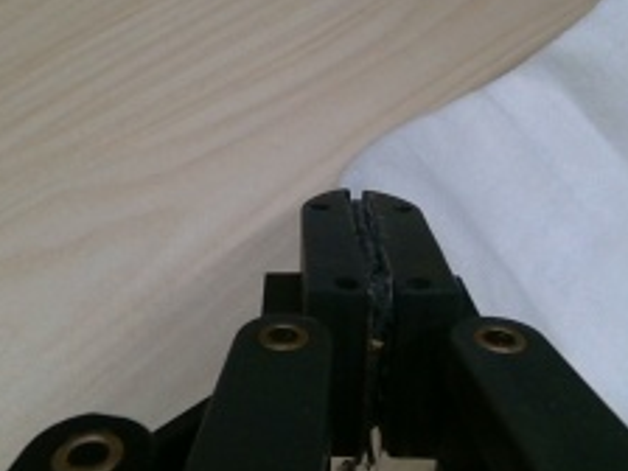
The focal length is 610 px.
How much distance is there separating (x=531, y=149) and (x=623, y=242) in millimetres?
41

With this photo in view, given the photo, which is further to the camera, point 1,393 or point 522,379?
point 1,393

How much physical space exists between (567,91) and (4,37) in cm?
20.2

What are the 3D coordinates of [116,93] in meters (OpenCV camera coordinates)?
(-0.068, -0.049, 0.208)

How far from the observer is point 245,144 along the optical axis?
0.665 feet

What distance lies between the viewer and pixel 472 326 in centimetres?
7.7

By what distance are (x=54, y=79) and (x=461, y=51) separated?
150mm

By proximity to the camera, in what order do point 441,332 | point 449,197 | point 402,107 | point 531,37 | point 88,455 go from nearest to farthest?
point 88,455
point 441,332
point 449,197
point 402,107
point 531,37

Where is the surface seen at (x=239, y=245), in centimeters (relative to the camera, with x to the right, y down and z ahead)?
(-2.3, 0.3, 18.5)

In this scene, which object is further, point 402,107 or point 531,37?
point 531,37

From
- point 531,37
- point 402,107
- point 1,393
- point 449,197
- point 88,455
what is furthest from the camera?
point 531,37

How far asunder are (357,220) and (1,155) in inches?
5.38

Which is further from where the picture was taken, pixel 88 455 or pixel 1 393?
pixel 1 393

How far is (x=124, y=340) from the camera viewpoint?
0.168m

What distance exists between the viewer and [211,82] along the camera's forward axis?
214 mm

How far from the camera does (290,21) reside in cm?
23.2

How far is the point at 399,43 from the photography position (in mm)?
232

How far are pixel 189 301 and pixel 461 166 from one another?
0.310 ft

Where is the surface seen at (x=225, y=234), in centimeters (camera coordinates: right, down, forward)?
(-2.7, -0.1, 18.7)

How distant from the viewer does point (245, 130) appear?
0.205 metres

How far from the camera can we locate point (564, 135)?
0.677 ft

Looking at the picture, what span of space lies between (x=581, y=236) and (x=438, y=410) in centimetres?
12.9

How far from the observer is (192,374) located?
16.6 centimetres
